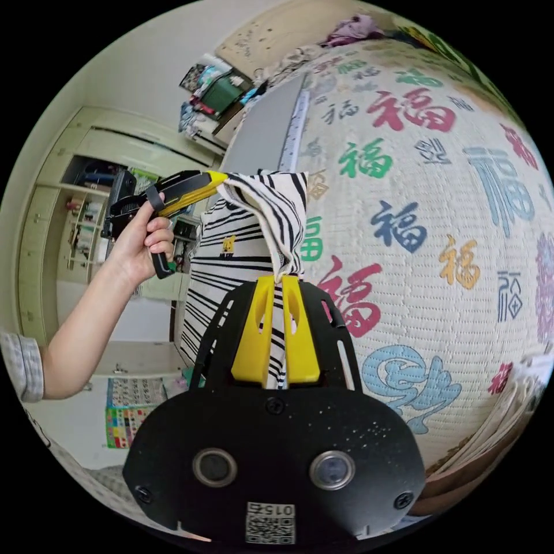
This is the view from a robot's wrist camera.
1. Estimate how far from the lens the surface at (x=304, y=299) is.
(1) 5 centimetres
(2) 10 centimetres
2
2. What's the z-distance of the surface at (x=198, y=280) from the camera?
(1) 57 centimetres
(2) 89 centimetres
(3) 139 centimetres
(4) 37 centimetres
1
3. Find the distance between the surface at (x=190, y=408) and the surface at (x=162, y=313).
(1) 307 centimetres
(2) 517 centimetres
1
